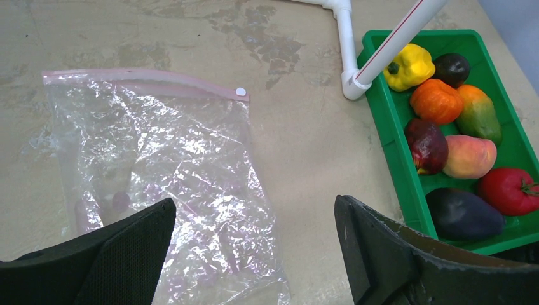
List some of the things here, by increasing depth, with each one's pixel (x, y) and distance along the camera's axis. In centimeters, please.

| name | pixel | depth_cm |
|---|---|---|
| purple eggplant | [458, 215] | 37.3 |
| dark red apple | [428, 145] | 39.7 |
| peach | [469, 157] | 40.2 |
| green plastic bin | [391, 110] | 40.6 |
| red tomato | [513, 192] | 40.8 |
| white PVC pipe frame | [355, 82] | 42.7 |
| yellow bell pepper | [414, 65] | 43.7 |
| green orange mango | [478, 119] | 45.6 |

